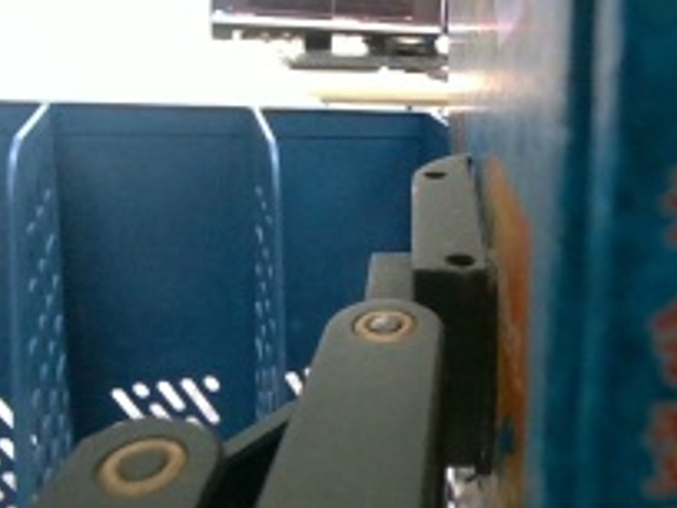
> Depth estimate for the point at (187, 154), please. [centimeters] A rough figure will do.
Estimated at 33 centimeters.
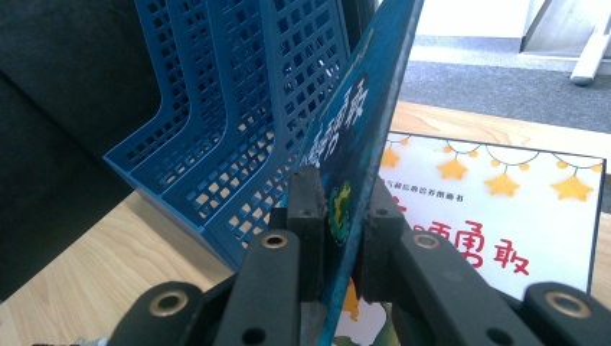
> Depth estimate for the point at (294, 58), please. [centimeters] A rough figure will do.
Estimated at 32 centimeters.
